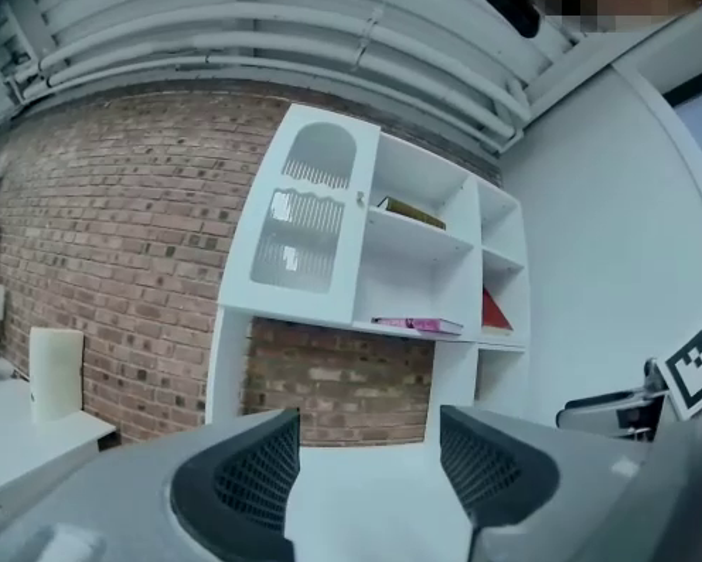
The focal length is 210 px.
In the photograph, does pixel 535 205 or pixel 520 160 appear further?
pixel 520 160

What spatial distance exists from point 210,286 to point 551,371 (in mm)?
1530

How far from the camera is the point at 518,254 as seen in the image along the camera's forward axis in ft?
2.409

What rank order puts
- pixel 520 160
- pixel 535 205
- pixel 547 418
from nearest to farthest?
pixel 547 418
pixel 535 205
pixel 520 160

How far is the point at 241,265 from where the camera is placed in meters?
0.460

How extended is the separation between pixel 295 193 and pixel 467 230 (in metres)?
0.586

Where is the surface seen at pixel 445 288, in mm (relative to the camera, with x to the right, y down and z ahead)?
(356, 23, 765)

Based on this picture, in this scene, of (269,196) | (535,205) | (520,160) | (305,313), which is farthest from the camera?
(520,160)

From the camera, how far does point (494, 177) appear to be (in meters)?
1.256

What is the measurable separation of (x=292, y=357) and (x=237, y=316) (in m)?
0.281

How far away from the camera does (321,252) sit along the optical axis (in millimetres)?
514

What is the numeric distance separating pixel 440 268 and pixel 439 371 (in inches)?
16.14

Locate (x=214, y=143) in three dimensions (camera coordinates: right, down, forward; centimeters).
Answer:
(-64.1, -64.0, 84.9)

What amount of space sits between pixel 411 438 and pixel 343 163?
3.447ft

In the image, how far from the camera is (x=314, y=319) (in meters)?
0.469

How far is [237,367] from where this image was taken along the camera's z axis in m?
0.566

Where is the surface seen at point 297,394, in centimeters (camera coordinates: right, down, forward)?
(-19.9, 40.1, 70.5)

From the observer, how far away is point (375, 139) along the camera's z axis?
24.54 inches

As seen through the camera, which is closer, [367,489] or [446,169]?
[367,489]

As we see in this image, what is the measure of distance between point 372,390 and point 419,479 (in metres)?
0.367

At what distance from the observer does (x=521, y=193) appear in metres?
1.091

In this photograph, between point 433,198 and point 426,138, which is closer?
point 433,198

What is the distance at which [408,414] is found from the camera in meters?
0.767
